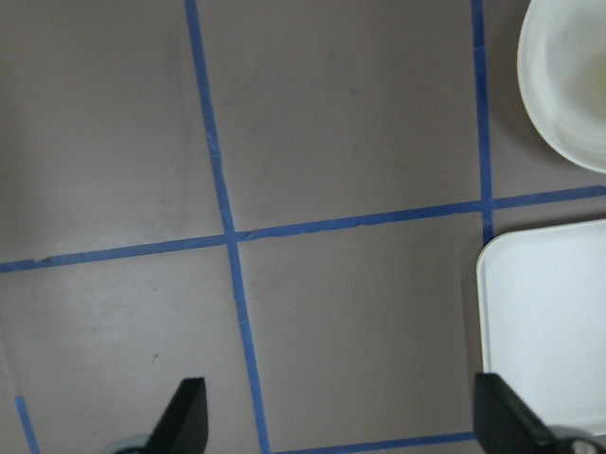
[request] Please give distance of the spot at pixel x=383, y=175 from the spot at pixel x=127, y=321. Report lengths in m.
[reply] 0.287 meters.
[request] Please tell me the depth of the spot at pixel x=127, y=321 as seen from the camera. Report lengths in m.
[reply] 0.437 meters.
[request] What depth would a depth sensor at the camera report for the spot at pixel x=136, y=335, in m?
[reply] 0.440 meters.
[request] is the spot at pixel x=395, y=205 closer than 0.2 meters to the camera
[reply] No.
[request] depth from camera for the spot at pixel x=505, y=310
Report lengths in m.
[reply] 0.423 meters.
